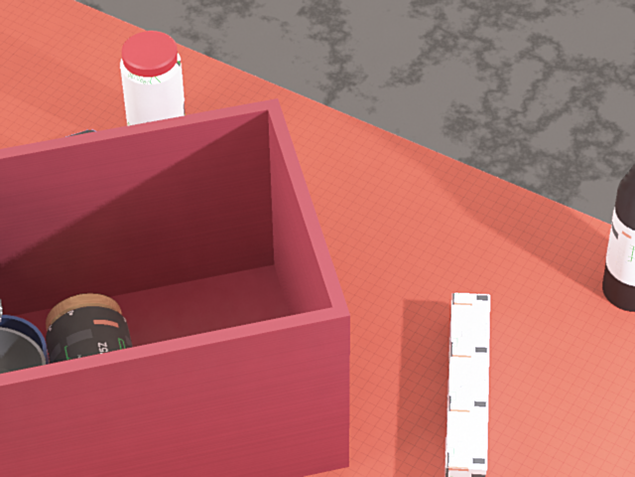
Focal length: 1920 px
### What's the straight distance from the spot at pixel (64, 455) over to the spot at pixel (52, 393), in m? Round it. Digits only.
0.1

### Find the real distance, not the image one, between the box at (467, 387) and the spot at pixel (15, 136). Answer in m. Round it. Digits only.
0.6

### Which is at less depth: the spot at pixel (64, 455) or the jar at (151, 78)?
spot at pixel (64, 455)

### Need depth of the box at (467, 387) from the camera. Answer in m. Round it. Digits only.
1.7

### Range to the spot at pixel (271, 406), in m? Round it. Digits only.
1.6

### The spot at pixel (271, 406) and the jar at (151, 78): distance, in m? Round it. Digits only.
0.4

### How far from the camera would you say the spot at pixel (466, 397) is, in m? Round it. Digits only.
1.7

